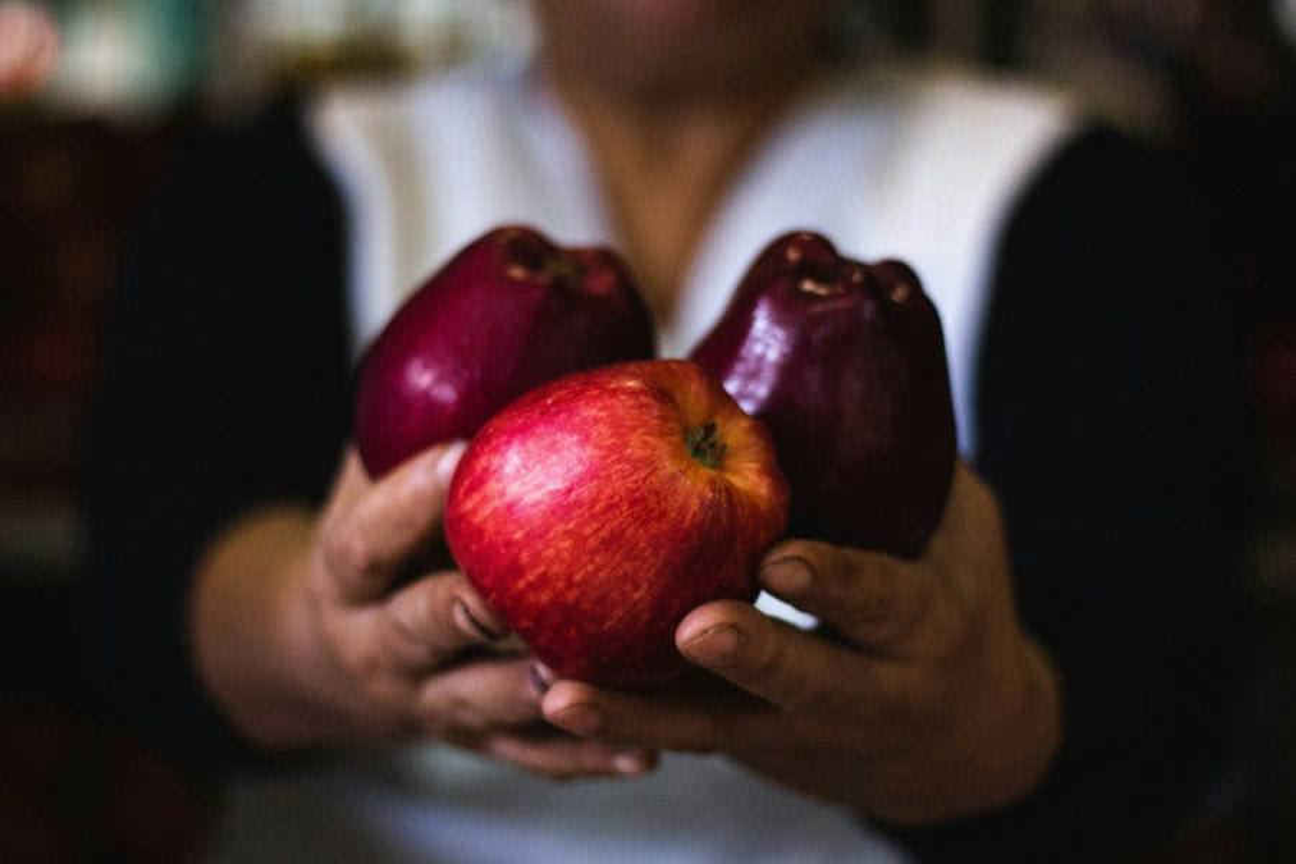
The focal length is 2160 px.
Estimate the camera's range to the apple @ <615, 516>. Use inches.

The apple @ <615, 516> sits about 19.8 inches away.

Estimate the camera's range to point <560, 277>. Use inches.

Point <560, 277> sits about 22.3 inches away.

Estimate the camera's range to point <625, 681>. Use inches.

Point <625, 681> sits about 20.5 inches away.

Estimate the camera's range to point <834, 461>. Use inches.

Point <834, 461> sits about 21.1 inches away.

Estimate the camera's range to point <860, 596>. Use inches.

Point <860, 596> sits about 20.2 inches away.

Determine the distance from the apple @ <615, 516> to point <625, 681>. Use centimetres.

I'd say 4.4 centimetres.

